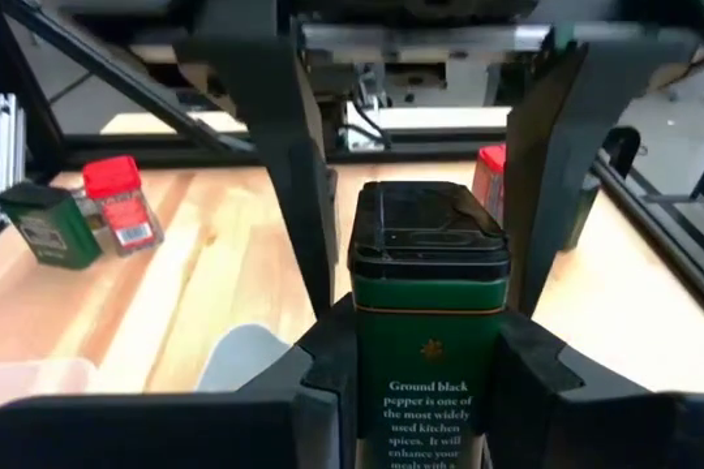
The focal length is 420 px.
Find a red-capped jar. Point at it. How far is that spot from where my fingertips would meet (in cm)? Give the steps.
Where the fingertips would meet: pixel (419, 307), depth ≈ 10.9 cm
Red-capped jar: pixel (110, 175), depth ≈ 40.9 cm
Forward = object depth − fingertip depth = 40.9 − 10.9 = 30.0 cm
Right of the fingertips ≈ -27.3 cm
Down from the fingertips ≈ -7.8 cm
Straight-line distance = √(forward² + right² + down²) = √(30.0² + (-27.3)² + (-7.8)²) = 41.3 cm
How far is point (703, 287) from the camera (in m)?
0.395
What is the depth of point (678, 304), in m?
0.398
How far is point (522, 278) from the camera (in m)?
0.120
